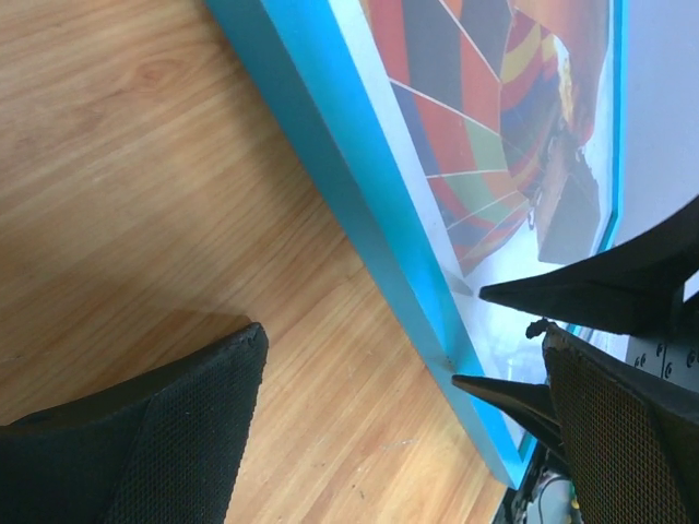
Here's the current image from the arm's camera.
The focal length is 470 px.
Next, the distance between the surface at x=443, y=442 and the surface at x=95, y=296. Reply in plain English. Between the surface at x=443, y=442 and the surface at x=95, y=296, the distance is 241 millimetres.
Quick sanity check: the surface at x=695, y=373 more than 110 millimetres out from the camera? Yes.
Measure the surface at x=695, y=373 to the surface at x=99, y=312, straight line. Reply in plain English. In the real scene, the surface at x=695, y=373 and the surface at x=99, y=312 are separated by 180 millimetres, point to point.
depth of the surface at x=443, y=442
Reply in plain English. The surface at x=443, y=442 lies at roughly 295 millimetres from the camera.
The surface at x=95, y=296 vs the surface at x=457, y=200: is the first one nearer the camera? Yes.
